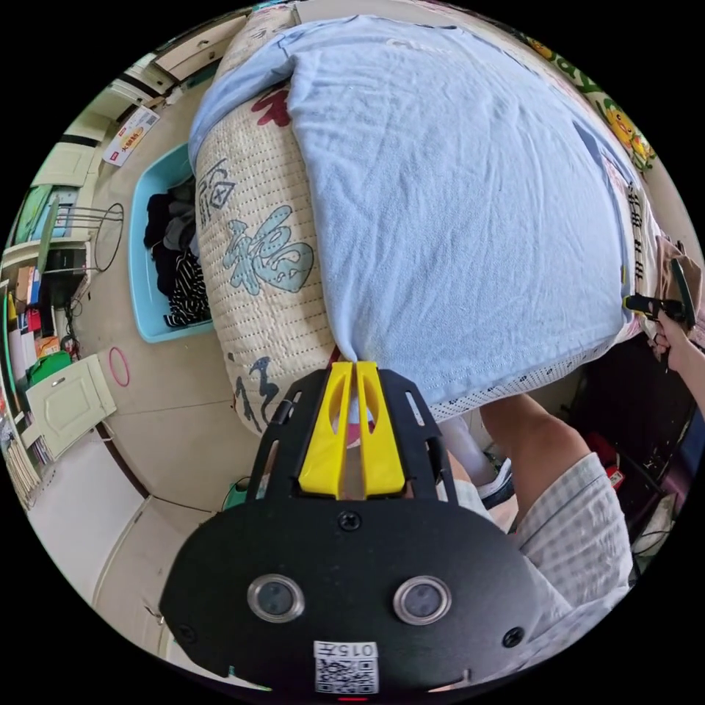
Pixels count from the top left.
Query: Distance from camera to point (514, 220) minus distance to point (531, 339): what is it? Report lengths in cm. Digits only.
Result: -3.6
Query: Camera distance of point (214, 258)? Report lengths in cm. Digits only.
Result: 18.0
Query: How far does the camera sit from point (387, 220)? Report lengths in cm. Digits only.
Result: 14.9
